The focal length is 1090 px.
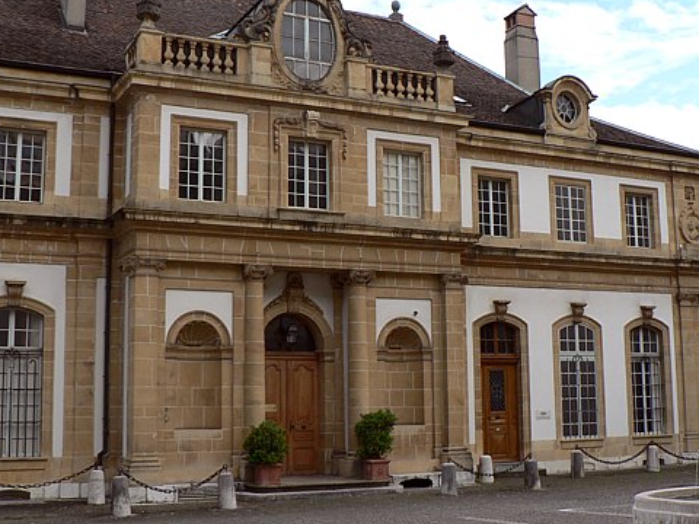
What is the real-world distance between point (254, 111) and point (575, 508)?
10040mm

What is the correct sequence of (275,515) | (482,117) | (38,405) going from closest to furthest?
(275,515)
(38,405)
(482,117)

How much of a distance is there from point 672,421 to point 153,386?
1379 centimetres

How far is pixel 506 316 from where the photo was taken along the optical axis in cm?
2543

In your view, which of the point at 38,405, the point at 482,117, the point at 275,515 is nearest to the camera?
the point at 275,515

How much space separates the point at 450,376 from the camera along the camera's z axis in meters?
23.3

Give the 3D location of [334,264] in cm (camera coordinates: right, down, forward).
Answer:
(-31, 4, 2220)

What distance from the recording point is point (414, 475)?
2274 centimetres

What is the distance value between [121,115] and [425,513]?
10121 mm

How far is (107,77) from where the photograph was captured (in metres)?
22.0

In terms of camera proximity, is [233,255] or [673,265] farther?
[673,265]

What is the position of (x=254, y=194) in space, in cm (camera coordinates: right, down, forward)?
(-192, -136, 2184)

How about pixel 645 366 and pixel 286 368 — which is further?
pixel 645 366

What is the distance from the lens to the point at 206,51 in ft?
71.8

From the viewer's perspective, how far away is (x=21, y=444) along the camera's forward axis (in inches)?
816

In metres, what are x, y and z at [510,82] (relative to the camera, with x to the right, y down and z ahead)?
(4.53, -5.06, 30.29)

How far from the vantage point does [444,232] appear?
2332cm

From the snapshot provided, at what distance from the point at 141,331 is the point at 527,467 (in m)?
8.12

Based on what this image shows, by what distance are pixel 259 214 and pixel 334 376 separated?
150 inches

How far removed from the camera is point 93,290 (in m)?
21.5

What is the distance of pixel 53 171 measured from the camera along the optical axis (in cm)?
2151

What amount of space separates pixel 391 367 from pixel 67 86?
8817 mm

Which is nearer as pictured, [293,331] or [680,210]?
[293,331]
